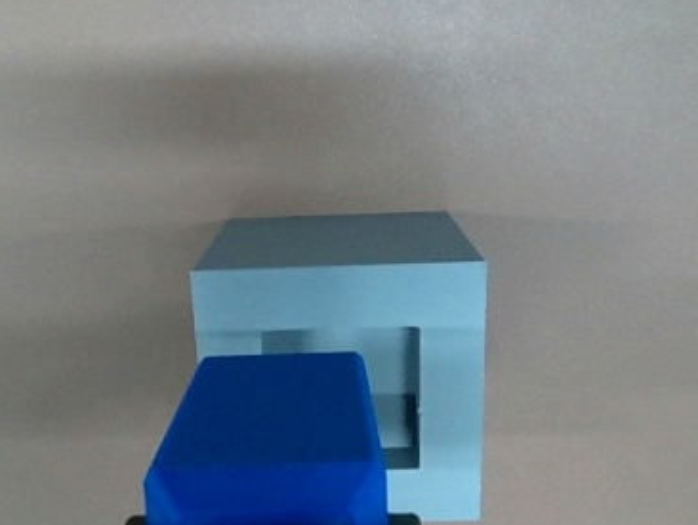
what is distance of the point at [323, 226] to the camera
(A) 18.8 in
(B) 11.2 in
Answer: B
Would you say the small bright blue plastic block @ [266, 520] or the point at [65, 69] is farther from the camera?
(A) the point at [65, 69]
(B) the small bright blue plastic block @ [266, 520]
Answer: A
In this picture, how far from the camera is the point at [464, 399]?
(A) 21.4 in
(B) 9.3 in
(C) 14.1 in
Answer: B
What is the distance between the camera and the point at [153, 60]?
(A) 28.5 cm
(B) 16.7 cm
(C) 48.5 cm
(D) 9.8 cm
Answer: A
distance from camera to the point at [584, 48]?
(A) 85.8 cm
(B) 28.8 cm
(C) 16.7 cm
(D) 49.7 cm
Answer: B
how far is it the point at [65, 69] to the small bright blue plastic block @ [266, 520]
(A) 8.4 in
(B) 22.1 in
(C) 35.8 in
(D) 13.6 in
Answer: A
